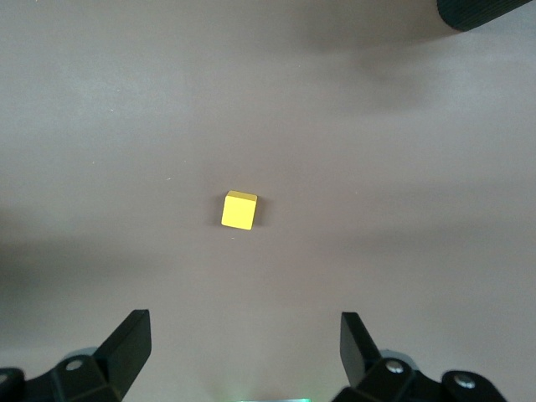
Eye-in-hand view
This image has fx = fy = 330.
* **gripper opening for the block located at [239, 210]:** 2 in
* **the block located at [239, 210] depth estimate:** 21 in
